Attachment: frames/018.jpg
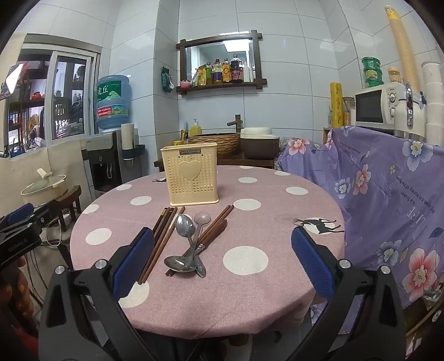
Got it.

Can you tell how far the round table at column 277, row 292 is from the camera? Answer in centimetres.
About 17.8 centimeters.
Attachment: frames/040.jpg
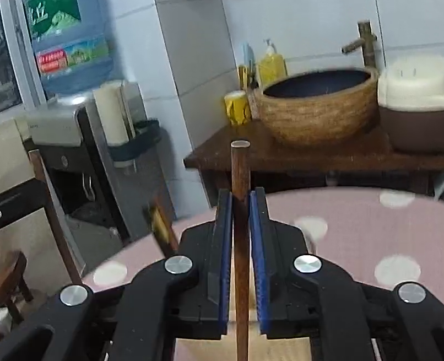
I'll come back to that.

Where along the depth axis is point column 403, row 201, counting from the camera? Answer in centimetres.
About 57.7 centimeters.
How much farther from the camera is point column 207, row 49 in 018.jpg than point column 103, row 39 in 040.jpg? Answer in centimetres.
23.8 centimeters.
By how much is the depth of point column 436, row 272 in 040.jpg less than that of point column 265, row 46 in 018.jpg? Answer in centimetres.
69.7 centimeters.
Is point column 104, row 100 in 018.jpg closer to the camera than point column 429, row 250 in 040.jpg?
No.
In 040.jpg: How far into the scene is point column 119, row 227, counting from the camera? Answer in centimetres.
About 107.8 centimeters.
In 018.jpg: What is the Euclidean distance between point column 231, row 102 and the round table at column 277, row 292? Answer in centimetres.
About 139.6 centimeters.
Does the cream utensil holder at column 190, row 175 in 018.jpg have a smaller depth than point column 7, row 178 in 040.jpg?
Yes.
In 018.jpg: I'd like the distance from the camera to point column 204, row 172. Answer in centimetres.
About 42.5 centimeters.
